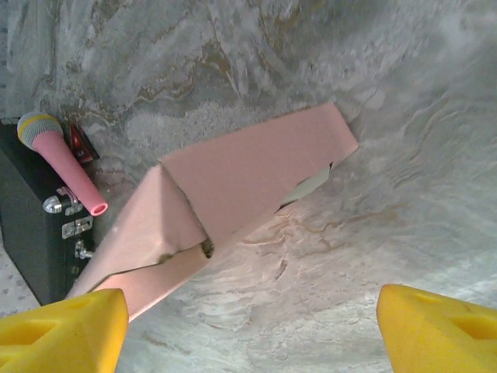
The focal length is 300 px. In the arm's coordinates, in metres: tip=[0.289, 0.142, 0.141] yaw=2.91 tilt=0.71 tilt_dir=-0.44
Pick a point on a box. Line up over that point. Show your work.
Box: pixel (248, 176)
Where the gripper would land: (381, 195)
Error right in the image: about -0.017 m
Error up in the image: about 0.033 m
Image right, in the arm's axes = (cos(yaw), sin(yaw)) = (cos(2.91), sin(2.91)) = (-0.973, 0.230)
Image up, in the arm's axes = (-sin(yaw), cos(yaw)) = (-0.230, -0.973)
Move = error right * image right + error up * image up = -0.017 * (-0.973, 0.230) + 0.033 * (-0.230, -0.973) = (0.009, -0.036) m
New position = tip + move = (0.289, 0.142) + (0.009, -0.036) = (0.298, 0.106) m
Length of the move = sqrt(0.009^2 + (-0.036)^2) = 0.037 m
Already lined up (within 0.02 m)? 0.037 >= 0.02, so no
